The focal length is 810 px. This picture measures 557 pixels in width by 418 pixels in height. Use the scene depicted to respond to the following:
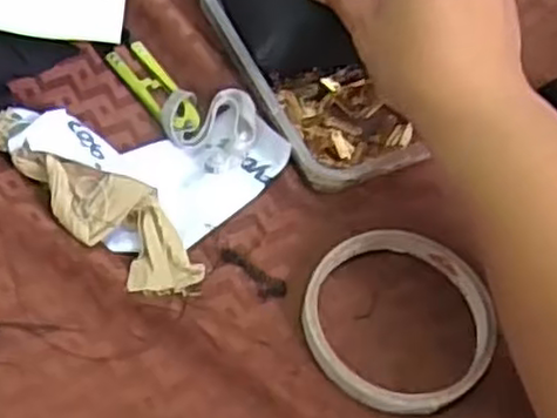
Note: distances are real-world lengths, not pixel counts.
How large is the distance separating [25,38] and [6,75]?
0.074ft

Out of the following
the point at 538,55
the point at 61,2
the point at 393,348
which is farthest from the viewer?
the point at 538,55

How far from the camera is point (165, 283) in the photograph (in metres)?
0.363

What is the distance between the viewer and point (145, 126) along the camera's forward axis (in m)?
0.420

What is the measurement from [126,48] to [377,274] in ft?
0.595

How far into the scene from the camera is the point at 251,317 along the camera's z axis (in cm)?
37.4

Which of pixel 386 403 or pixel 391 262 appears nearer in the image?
pixel 386 403

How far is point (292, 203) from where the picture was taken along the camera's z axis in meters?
0.411

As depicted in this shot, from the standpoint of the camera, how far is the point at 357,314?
38.4 centimetres

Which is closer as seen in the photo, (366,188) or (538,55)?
(366,188)

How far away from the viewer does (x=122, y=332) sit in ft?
1.180

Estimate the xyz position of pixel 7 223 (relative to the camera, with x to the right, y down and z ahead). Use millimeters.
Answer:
(-129, 7, 372)

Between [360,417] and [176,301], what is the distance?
0.308ft

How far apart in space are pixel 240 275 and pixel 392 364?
0.079 meters

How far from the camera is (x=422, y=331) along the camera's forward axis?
1.253ft

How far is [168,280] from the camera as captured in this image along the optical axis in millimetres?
365

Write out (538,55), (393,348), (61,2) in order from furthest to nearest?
(538,55), (61,2), (393,348)

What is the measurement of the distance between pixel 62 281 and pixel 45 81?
120 mm

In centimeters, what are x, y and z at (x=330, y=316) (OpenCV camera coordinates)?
(2.3, 5.0, 38.1)

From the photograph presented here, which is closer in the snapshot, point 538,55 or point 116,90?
point 116,90

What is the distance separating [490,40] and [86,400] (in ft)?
0.754

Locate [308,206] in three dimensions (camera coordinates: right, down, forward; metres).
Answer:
(0.015, -0.001, 0.414)

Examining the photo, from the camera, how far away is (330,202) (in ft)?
1.371
